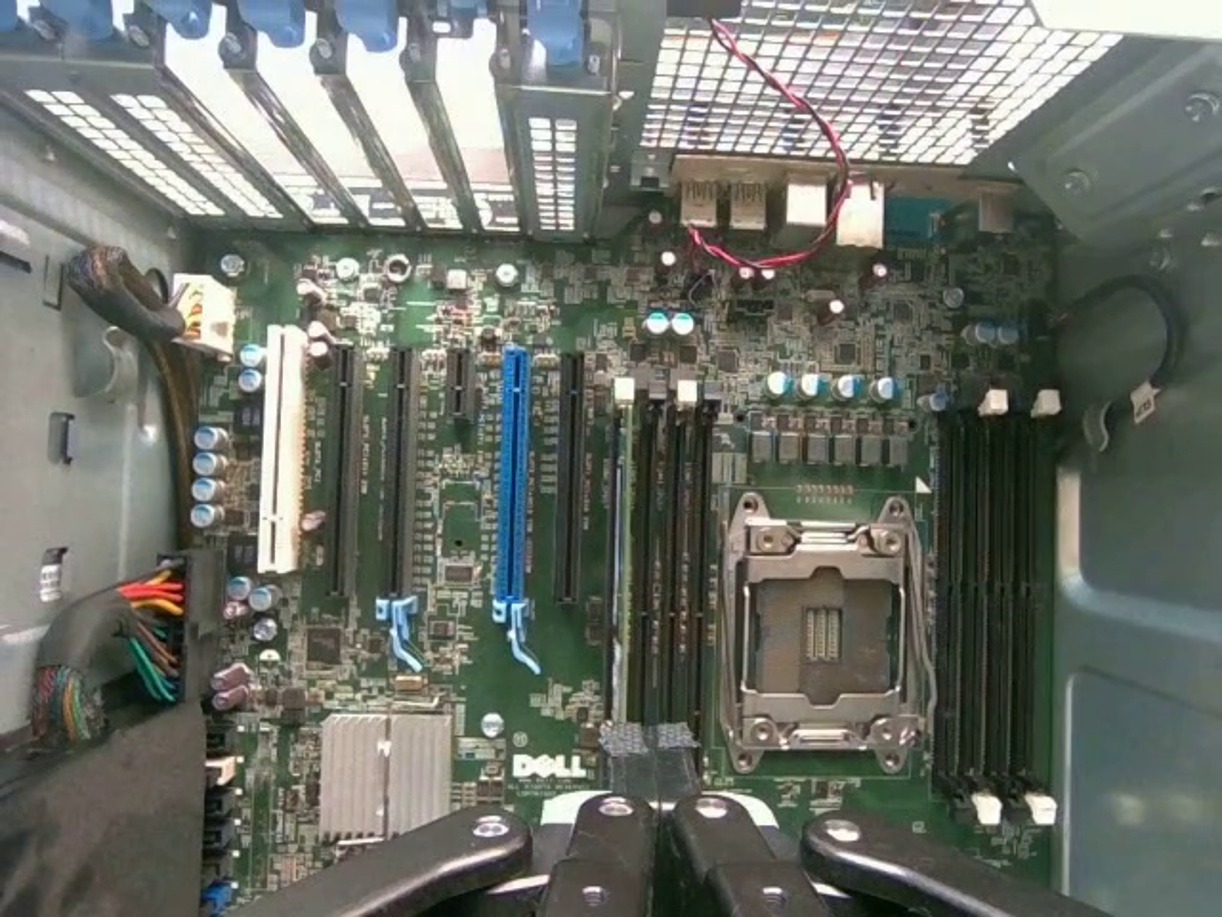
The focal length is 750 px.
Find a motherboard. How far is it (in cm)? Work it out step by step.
Pixel: (541, 495)
Edge pixels: (227, 556), (1013, 539)
Size in pixels = sqrt((1013 - 227)**2 + (556 - 539)**2) = 786 px
True size ~ 29.0 cm
Distance from the camera = focal length * true size / size in pixels = 750 * 29.0 / 786 = 27.7 cm
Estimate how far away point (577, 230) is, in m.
0.269
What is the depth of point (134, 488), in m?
0.247
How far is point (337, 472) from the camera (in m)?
0.265
